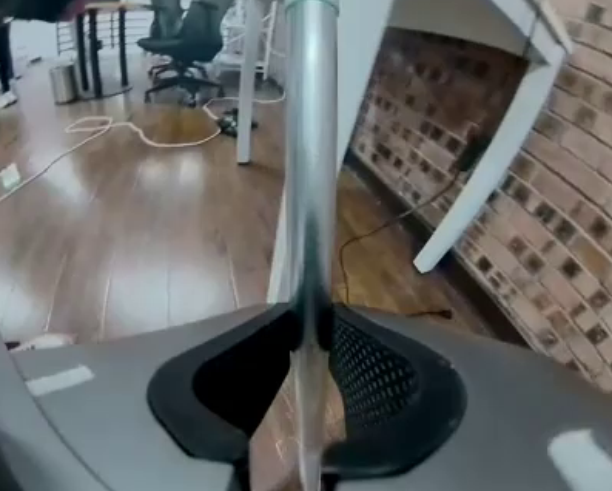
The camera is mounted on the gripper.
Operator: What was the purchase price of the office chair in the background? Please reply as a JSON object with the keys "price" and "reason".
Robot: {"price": null, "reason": "The purchase price cannot be determined from the photo."}
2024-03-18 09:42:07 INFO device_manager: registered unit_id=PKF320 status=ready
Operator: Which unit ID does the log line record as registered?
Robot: The registered unit ID is PKF320.
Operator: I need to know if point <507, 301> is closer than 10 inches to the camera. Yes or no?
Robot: no
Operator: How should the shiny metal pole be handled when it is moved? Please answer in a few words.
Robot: Grip firmly and move slowly.
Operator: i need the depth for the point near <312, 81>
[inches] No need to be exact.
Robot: 3 inches
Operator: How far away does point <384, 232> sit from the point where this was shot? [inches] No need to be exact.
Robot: 34 inches
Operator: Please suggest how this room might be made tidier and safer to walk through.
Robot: The cables lying loose across the wooden floor could be gathered and routed along the walls. This would reduce the risk of tripping and leave the floor clearer.
